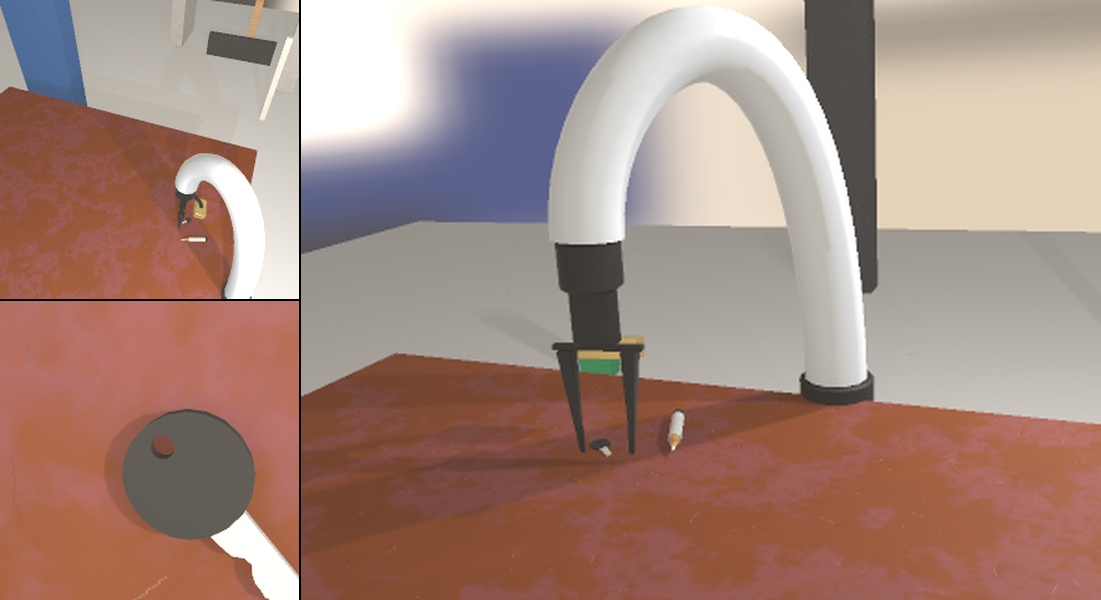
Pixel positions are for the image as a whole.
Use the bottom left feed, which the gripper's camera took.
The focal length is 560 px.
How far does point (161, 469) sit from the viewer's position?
9.3cm

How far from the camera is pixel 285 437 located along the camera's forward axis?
9.0 cm

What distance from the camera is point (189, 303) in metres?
0.088

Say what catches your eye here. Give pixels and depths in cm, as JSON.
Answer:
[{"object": "key", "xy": [205, 494], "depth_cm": 9.2}]

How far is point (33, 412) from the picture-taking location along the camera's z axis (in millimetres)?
98
